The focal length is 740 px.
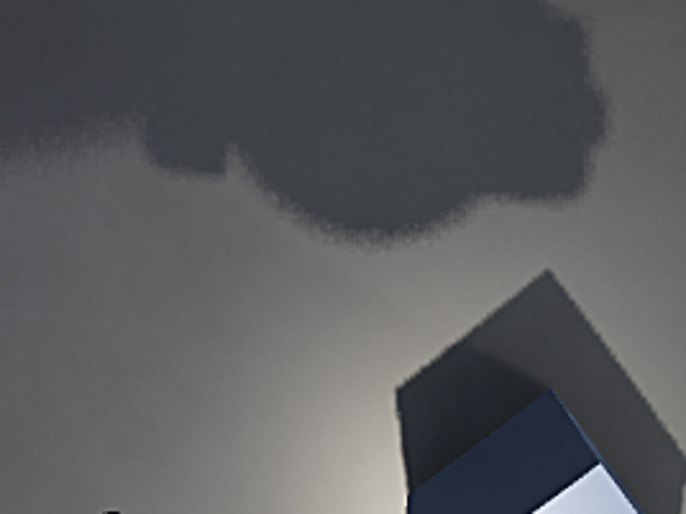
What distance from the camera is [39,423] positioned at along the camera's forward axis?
22.8 centimetres

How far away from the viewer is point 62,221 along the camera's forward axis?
0.222m

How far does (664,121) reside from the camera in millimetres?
200

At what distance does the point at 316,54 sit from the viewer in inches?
8.28

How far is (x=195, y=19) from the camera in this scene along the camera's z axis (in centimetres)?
21.4

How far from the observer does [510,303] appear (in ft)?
0.684

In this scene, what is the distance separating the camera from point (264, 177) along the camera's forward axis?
214 mm
